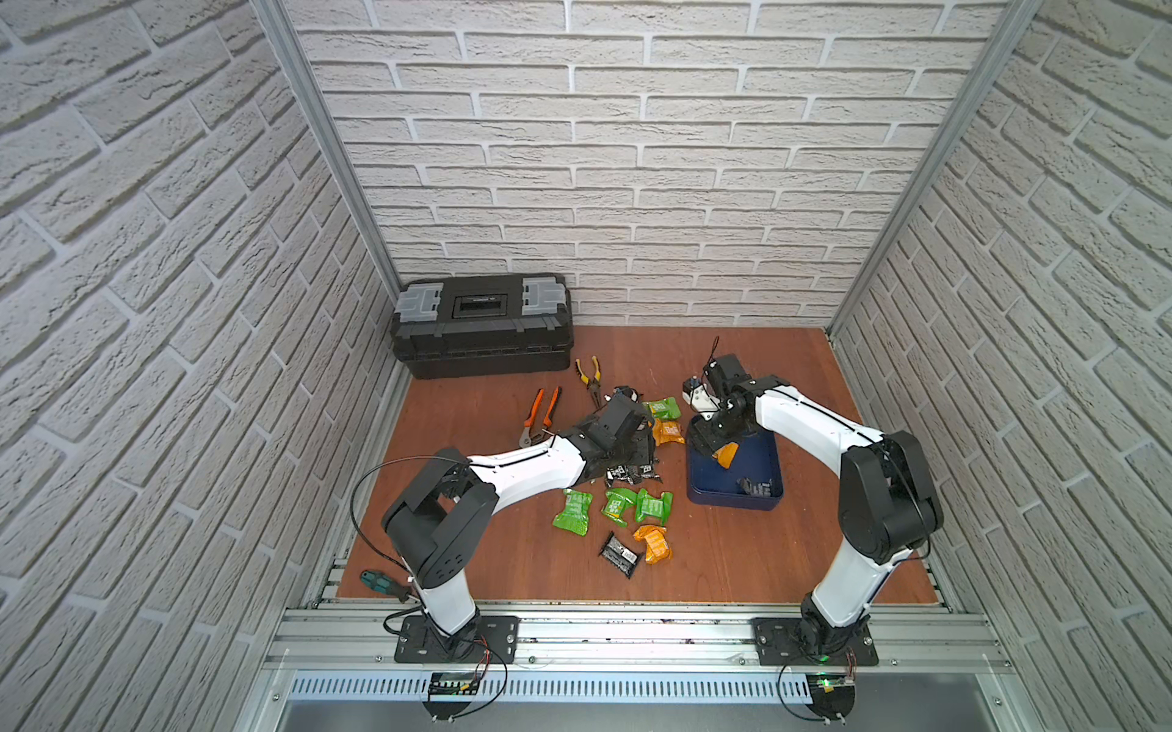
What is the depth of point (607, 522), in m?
0.883
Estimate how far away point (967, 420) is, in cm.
81.7
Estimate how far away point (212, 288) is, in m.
0.614
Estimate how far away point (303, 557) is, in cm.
82.8
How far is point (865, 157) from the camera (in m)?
0.908
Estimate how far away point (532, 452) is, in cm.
58.3
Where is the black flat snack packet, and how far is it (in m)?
(618, 554), 0.833 m
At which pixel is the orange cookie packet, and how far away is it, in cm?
(657, 548), 84.3 cm
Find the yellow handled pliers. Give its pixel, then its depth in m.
(598, 373), 1.116 m
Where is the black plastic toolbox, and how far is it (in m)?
(470, 325), 0.994 m
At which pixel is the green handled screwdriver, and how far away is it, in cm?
(367, 577), 79.3 cm
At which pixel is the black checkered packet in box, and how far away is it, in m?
(762, 489), 0.911 m
